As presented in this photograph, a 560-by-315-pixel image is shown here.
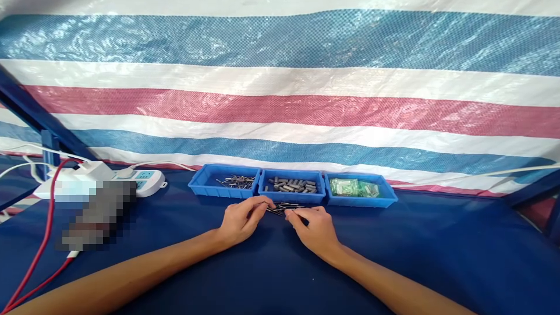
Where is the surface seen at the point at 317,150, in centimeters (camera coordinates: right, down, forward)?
(8.4, -2.2, 41.2)

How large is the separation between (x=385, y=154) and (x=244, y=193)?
0.340 m

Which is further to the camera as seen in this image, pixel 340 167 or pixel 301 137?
pixel 340 167

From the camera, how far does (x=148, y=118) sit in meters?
0.400

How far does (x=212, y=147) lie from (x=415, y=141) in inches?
17.51

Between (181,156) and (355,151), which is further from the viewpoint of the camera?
(181,156)

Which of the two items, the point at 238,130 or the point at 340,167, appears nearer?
the point at 238,130

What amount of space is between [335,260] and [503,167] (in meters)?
0.468

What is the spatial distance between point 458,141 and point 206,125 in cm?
50.3

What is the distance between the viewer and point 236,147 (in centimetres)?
43.3

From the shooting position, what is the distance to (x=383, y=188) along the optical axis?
0.432m

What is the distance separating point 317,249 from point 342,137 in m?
0.277

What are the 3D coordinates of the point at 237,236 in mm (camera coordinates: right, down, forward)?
(-69, 171, 294)

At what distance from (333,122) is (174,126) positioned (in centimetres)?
32.6

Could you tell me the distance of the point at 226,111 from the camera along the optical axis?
0.337 m

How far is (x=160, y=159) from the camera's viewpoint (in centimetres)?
49.3

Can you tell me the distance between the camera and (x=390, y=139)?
0.373m

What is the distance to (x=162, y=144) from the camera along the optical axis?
435 mm

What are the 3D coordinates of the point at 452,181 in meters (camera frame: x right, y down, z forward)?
(0.423, 0.077, 0.442)

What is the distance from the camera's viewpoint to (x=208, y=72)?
0.310 meters

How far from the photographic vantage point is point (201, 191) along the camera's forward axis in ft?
1.367
